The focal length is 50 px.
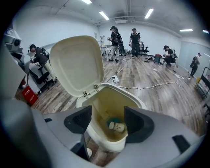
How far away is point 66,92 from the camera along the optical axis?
0.864 m

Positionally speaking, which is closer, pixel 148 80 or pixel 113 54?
pixel 148 80

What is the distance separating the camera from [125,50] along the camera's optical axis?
3873 millimetres

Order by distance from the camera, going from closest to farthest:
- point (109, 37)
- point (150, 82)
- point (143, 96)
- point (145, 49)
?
point (143, 96), point (150, 82), point (109, 37), point (145, 49)

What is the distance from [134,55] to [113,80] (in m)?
2.755

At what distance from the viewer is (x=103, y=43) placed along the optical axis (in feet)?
14.045

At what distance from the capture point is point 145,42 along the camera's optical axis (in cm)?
281.6

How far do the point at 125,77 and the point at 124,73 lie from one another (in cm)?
21.8

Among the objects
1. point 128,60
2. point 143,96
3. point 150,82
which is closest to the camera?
point 143,96

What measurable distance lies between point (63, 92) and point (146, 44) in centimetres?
586.0

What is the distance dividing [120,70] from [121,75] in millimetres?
298

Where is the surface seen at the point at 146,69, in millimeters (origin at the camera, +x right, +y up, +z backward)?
(1246, 404, -1274)

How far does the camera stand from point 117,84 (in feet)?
2.937

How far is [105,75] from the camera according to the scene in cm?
124.2

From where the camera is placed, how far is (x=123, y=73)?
121.6 centimetres

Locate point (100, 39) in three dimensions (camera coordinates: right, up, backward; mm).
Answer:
(-587, 4300, -4123)

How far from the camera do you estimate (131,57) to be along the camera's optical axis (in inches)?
107.02

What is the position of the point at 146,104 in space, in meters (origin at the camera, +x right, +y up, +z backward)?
(0.521, -0.288, -0.505)

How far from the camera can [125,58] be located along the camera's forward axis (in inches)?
98.51

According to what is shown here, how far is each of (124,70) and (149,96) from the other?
2.996 feet

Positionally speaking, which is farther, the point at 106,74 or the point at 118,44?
the point at 118,44

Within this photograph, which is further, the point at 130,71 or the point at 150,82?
the point at 130,71

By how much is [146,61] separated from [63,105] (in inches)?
126.87
